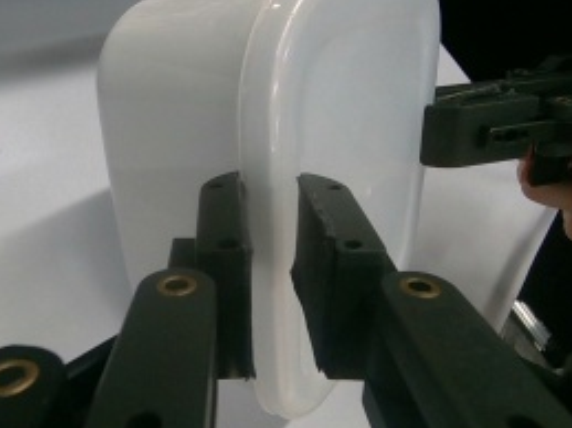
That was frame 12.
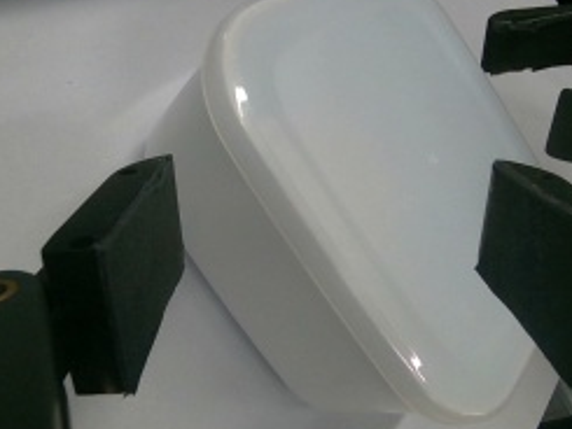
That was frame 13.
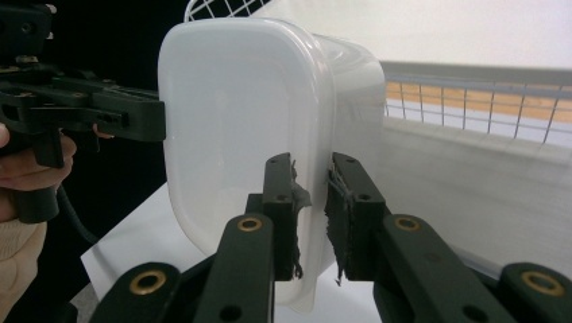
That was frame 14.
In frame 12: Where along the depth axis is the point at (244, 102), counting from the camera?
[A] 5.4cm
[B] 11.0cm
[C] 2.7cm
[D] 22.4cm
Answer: B
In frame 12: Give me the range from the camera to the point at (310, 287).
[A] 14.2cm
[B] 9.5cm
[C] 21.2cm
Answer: B
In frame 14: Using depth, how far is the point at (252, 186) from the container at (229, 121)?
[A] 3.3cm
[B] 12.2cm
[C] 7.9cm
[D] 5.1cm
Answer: A
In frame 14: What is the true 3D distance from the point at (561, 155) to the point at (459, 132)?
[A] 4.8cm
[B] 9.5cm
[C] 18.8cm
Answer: B
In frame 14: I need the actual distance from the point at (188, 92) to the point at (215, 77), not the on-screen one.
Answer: 3.1cm
